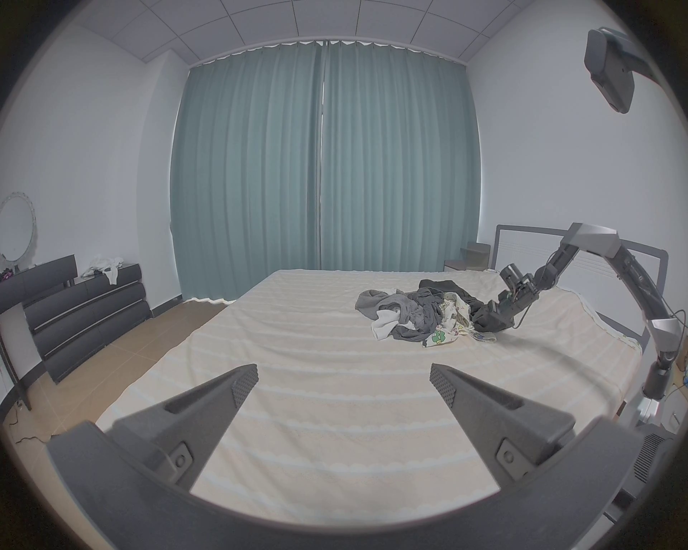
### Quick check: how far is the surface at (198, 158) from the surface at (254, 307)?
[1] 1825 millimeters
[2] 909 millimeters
[1]

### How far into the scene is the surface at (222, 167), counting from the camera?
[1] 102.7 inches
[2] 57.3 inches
[2]

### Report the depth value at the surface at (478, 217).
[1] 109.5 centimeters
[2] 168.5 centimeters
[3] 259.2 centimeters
[2]

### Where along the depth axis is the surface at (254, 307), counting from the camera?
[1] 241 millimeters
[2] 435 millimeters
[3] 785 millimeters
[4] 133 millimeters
[3]

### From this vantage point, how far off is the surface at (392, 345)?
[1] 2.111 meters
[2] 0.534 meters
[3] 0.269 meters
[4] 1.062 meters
[2]

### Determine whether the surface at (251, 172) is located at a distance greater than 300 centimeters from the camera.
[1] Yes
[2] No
[2]

